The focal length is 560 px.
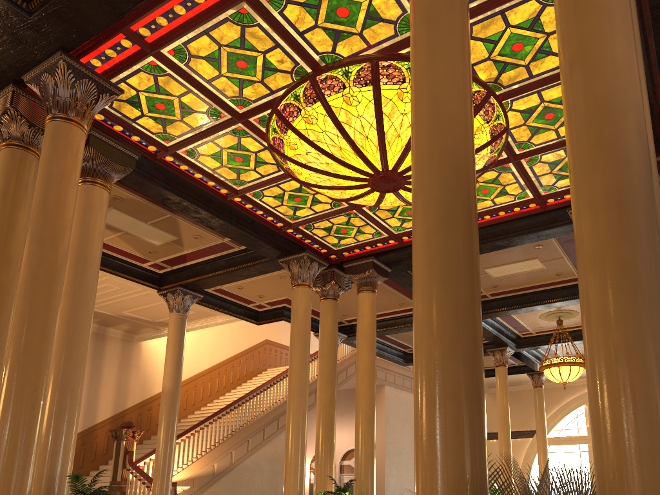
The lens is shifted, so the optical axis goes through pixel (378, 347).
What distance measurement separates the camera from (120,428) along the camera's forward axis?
11257mm

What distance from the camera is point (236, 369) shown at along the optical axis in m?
19.7

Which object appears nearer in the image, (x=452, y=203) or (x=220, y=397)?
(x=452, y=203)

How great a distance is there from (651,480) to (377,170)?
17.6 feet

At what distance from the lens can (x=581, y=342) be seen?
15.8 m

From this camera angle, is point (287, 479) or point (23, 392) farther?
point (287, 479)

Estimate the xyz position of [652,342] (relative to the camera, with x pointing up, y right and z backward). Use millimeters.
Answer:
(19, 1103, -2220)

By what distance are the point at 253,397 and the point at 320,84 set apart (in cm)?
1014

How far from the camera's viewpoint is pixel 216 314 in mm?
14356

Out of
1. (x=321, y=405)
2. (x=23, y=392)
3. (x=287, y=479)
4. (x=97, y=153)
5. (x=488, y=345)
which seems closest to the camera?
(x=23, y=392)

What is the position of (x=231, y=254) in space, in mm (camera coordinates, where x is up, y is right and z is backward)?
(1715, -2679, -10399)

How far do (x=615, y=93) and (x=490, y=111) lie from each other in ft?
13.3

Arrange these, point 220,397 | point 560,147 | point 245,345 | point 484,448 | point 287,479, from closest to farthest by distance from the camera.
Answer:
point 484,448, point 560,147, point 287,479, point 220,397, point 245,345

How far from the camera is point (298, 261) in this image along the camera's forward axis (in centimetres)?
969

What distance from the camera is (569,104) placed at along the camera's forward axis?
265 centimetres

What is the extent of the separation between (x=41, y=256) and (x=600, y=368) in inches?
189

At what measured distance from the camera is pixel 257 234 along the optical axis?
9.12 m

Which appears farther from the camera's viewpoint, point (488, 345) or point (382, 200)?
point (488, 345)

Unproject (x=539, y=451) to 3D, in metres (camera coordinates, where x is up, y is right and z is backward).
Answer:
(-3.55, 5.70, -19.12)

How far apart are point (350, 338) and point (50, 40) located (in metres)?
10.7

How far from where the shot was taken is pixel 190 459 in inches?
502

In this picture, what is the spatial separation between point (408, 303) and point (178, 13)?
8.82 m

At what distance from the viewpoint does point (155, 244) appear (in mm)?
10011
